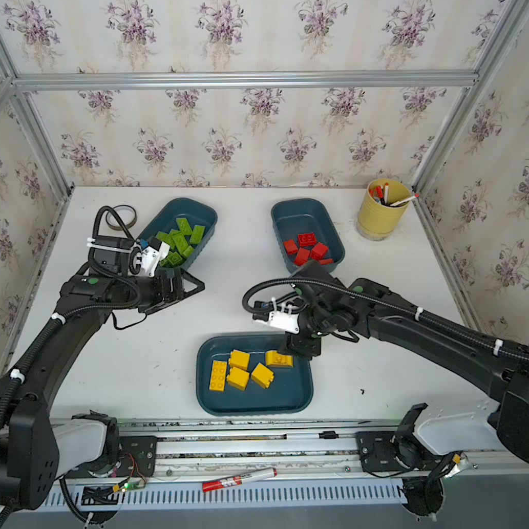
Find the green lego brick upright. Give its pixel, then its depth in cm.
(195, 236), 109.5 cm
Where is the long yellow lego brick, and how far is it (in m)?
(218, 369), 0.847 m
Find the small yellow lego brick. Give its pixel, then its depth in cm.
(238, 378), 82.2 cm
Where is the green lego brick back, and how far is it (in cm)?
(183, 223), 112.2 cm
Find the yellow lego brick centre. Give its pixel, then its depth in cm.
(239, 358), 85.1 cm
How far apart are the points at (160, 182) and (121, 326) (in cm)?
64.2
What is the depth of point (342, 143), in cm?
116.8
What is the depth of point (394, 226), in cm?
109.6
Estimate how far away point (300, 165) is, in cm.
123.4
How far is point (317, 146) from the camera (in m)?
1.180
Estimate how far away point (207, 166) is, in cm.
121.3
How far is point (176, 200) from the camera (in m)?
1.111
